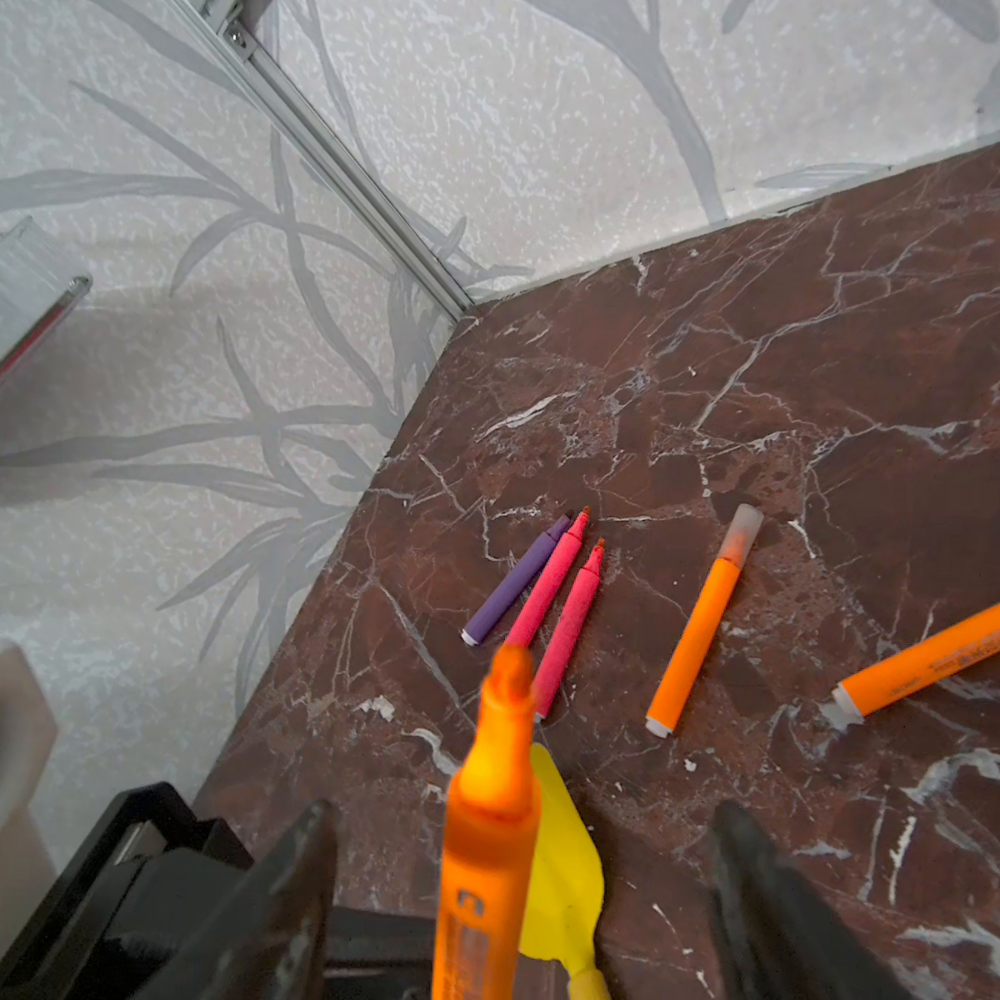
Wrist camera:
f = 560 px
Prompt: Suppose a detector swapped the horizontal pixel positions of the capped orange pen at (697, 632) and the purple pen at (516, 576), with x growing rightward. Would the x-value it gives the purple pen at (516, 576) be too large or too small?
Response: Too large.

Prompt: Counting pixel columns from the left edge, does the capped orange pen at (697, 632) come before the middle column?
Response: No.

Prompt: A rope from the camera is just long enough to reach the uncapped orange pen at (982, 636). Would it reach the purple pen at (516, 576) too?
Response: No.

Prompt: To push the uncapped orange pen at (982, 636) off the nearer of the photo's left and right edges, which side of it do I poke, left or right?
Response: Left.

Prompt: In pixel coordinates, is x of the yellow shovel minus x of the uncapped orange pen at (982, 636) negative or positive?
Response: Negative.

